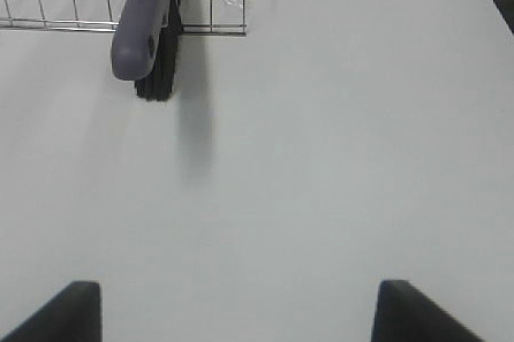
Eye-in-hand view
How far left or right of the fingertips is the brush located at 151,8? Report lengths in centimetres.
Answer:
left by 5.8 cm
Find the depth of the brush located at 151,8. Report lengths in centimetres.
Answer:
43.7 cm
In the wrist cam view, is the brush located at 151,8 up or down from where the gripper points, and by how much? Report lengths in centimetres.
Answer:
up by 3.2 cm
